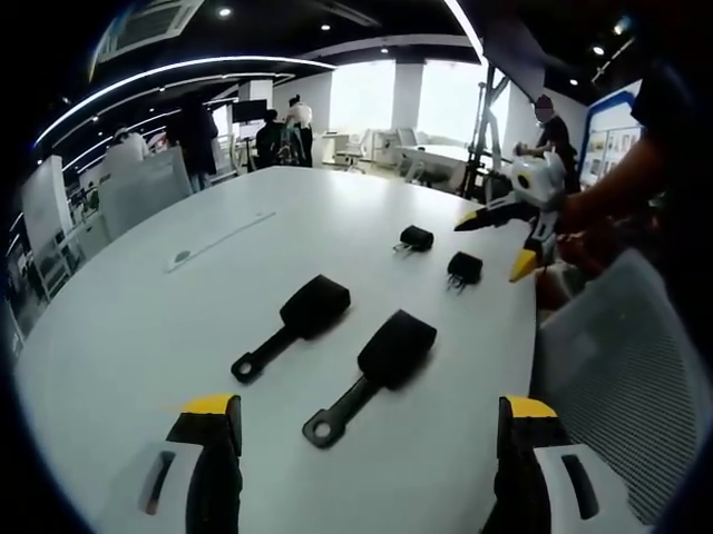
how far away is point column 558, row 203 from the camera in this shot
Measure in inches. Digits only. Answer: 9.2
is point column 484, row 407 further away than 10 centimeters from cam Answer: Yes.
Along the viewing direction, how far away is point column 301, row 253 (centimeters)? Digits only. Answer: 37.0
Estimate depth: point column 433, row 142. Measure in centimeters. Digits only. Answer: 337.0
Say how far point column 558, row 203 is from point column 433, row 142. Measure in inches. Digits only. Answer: 156.7
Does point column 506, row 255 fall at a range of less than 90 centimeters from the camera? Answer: Yes.
